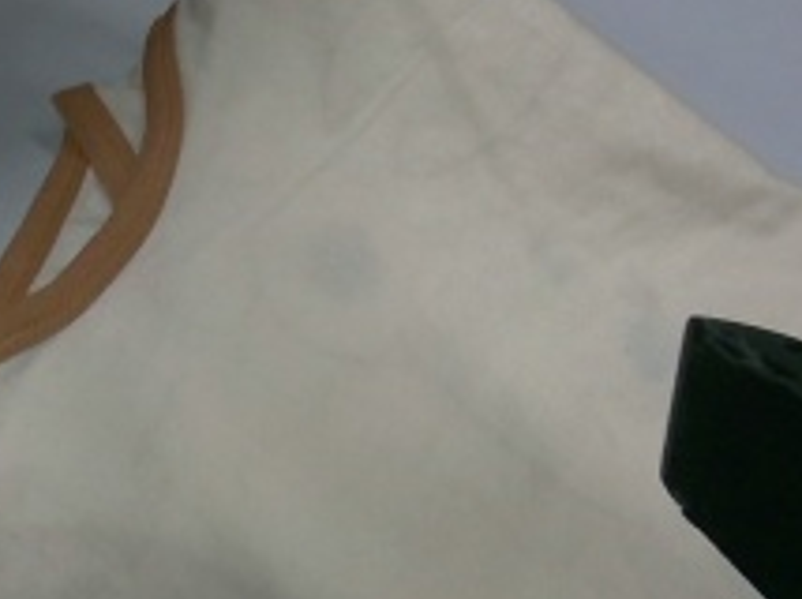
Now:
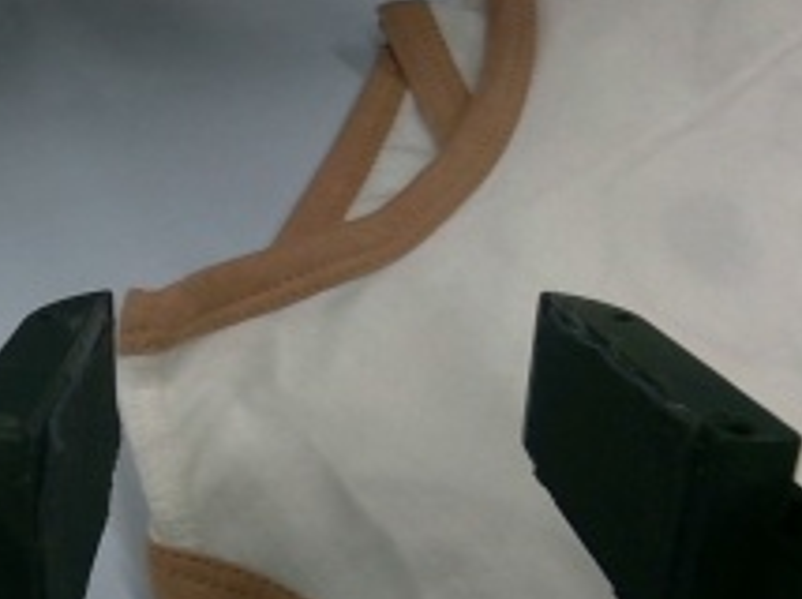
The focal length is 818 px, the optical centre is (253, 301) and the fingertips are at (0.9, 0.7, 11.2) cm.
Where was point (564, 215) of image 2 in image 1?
[215, 262]
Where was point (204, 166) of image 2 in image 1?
out of view
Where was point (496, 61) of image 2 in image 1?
[154, 132]
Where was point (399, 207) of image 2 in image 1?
[70, 276]
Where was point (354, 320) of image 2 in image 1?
[25, 387]
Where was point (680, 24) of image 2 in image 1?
[303, 79]
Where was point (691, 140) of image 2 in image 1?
[326, 178]
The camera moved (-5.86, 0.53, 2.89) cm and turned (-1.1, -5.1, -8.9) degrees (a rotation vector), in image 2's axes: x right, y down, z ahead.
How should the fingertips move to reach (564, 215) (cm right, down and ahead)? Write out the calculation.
Same point in image 1: (215, 262)
Lens distortion: small
With the camera's turn undone = (215, 262) rotated by (1.1, 5.1, 8.9) degrees = (295, 247)
Parallax in x = 295 − 564 = -269 px
Pixels from centre = 295 − 253 = 42 px
Depth = (focal length × move right − pixels from centre × move ahead) / parallax = (818 × (-5.86) − 42 × 2.89) / (-269) = (-4793.48 − 121.38) / (-269) = -4914.86 / (-269) = 18.3 cm
Right of the camera = (x − centre x) × depth / focal length = (564 − 253) × 18.3 / 818 = 7.0 cm
Down from the camera = (y − centre y) × depth / focal length = (215 − 301) × 18.3 / 818 = -1.9 cm
From the fingertips = (right, down, depth) − fingertips = (7.0, -1.9, 18.3) − (0.9, 0.7, 11.2) = (6.1, -2.6, 7.1) cm
Would closing now pinch that exact spot? no
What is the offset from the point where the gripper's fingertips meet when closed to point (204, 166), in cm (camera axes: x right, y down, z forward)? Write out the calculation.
Same point in image 1: out of view, so can't triangulate
Depth by eye ≈ 18.9 cm
Right of the camera = (x − centre x) × depth / focal length = (204 − 253) × 18.9 / 818 = -1.1 cm
Down from the camera = (y − centre y) × depth / focal length = (166 − 301) × 18.9 / 818 = -3.1 cm
From the fingertips = (right, down, depth) − fingertips = (-1.1, -3.1, 18.9) − (0.9, 0.7, 11.2) = (-2.0, -3.8, 7.7) cm
Would closing now pinch that exact spot? no
